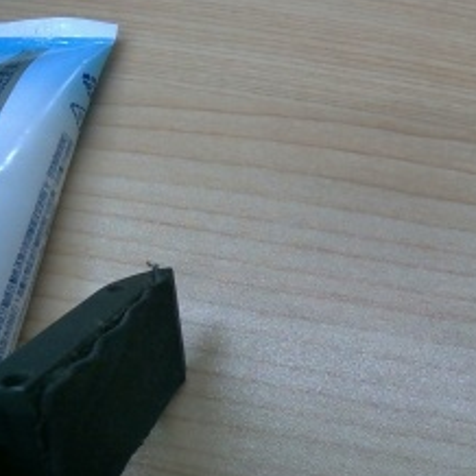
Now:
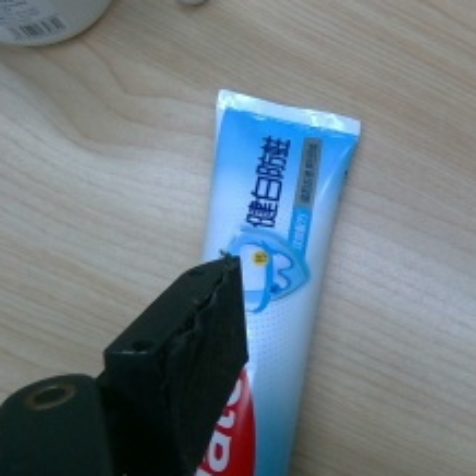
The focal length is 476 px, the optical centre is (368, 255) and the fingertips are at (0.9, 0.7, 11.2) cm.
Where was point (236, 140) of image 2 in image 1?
out of view
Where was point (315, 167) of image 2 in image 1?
[22, 66]
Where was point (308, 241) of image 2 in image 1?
out of view
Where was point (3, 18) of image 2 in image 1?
out of view
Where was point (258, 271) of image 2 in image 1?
out of view
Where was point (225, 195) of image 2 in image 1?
out of view
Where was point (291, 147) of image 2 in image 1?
out of view
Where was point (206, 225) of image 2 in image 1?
out of view
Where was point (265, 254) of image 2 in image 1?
out of view
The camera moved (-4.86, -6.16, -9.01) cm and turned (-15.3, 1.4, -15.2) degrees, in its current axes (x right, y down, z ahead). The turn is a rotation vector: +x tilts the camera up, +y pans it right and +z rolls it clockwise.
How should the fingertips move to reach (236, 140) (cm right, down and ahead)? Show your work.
Match in image 1: out of view, so can't triangulate
Depth by eye ≈ 18.2 cm
Right of the camera = (x - centre x) * depth / focal length = (236 - 368) * 18.2 / 476 = -5.0 cm
Down from the camera = (y - centre y) * depth / focal length = (140 - 255) * 18.2 / 476 = -4.4 cm
From the fingertips = (right, down, depth) - fingertips = (-5.0, -4.4, 18.2) - (0.9, 0.7, 11.2) = (-5.9, -5.1, 7.0) cm
Between the fingers? no
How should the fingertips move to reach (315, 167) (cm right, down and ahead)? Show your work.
Match in image 1: (22, 66)
Lens distortion: small
Corrected for the turn = (22, 66) rotated by (15.3, -1.4, 15.2) degrees = (28, -221)
Shift in y = -221 - 167 = -388 px
Pixels from centre = -221 - 255 = -476 px
Depth = (focal length * move down - pixels from centre * move ahead) / shift = (476 * (-6.16) - (-476) * (-9.01)) / (-388) = (-2932.16 - 4288.76) / (-388) = -7220.92 / (-388) = 18.6 cm
Right of the camera = (x - centre x) * depth / focal length = (315 - 368) * 18.6 / 476 = -2.1 cm
Down from the camera = (y - centre y) * depth / focal length = (167 - 255) * 18.6 / 476 = -3.4 cm
From the fingertips = (right, down, depth) - fingertips = (-2.1, -3.4, 18.6) - (0.9, 0.7, 11.2) = (-3.0, -4.1, 7.4) cm
Between the fingers? no
